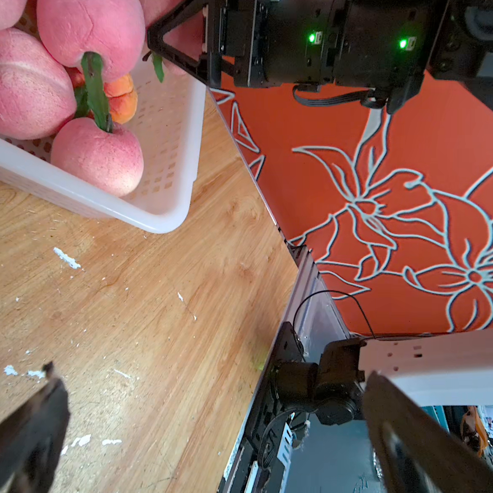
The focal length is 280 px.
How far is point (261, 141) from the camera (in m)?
0.605
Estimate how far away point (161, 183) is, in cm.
23.9
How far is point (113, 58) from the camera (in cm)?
22.2
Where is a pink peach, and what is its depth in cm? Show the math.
Position in the image: (88, 19)
Opposite edges: (39, 34), (144, 34)
Span in the image = 144 - 39 = 105 px
Physical span: about 7.7 cm
Depth = focal length * physical span / span in the image = 280 * 7.7 / 105 = 20.5 cm
